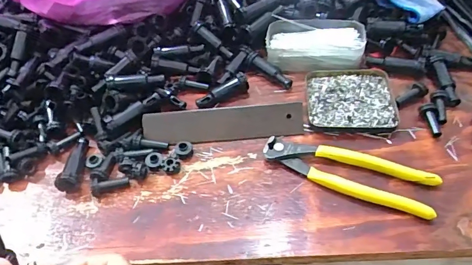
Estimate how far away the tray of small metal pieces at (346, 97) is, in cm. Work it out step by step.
Edge pixels: (306, 101), (395, 101)
Real size ≈ 10.3 cm
Size in pixels = 395 - 306 = 89 px
Focal length ≈ 410 px
Distance = focal length * real size / size in pixels = 410 * 10.3 / 89 = 47.4 cm
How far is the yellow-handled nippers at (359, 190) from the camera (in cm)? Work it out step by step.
Edge pixels: (265, 158), (433, 209)
Real size ≈ 17.1 cm
Size in pixels = sqrt((433 - 265)^2 + (209 - 158)^2) = 176 px
Distance = focal length * real size / size in pixels = 410 * 17.1 / 176 = 39.8 cm
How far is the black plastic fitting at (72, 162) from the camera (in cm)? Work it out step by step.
Edge pixels: (87, 139), (61, 191)
Real size ≈ 6.2 cm
Size in pixels = sqrt((87 - 61)^2 + (191 - 139)^2) = 58 px
Distance = focal length * real size / size in pixels = 410 * 6.2 / 58 = 43.8 cm
